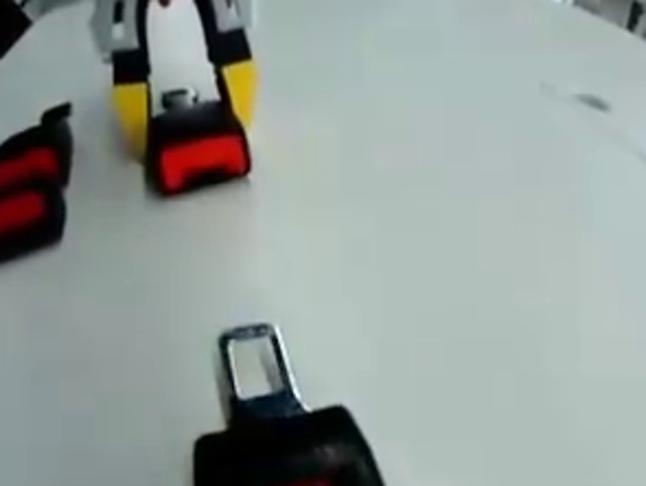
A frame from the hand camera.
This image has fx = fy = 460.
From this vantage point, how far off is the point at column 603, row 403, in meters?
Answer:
0.146m
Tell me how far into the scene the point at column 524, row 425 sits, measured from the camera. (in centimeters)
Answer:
14.1cm
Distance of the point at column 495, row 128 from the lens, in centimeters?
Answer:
31.1cm
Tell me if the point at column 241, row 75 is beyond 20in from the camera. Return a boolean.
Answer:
False
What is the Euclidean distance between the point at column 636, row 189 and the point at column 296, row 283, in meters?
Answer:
0.248m
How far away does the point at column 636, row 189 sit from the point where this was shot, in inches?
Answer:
10.5in
